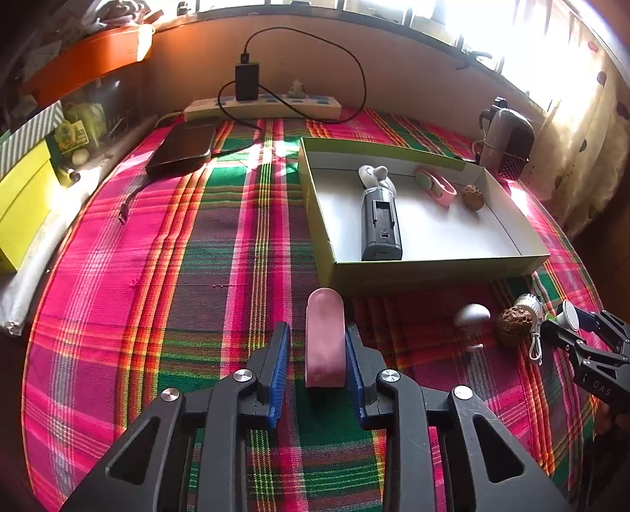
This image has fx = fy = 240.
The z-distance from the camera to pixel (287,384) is eleven centimetres.
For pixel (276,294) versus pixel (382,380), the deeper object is pixel (276,294).
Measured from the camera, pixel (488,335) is fourteen centimetres away.
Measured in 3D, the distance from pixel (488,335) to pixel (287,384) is fourteen centimetres.
